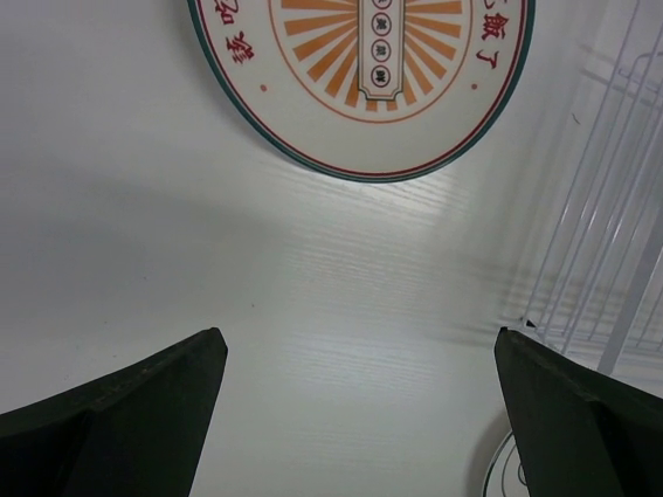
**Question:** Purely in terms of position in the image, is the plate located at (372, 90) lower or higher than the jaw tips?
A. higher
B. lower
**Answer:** A.

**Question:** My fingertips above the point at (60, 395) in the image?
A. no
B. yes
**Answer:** B.

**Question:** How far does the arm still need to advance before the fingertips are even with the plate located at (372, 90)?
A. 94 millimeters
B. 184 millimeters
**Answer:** B.

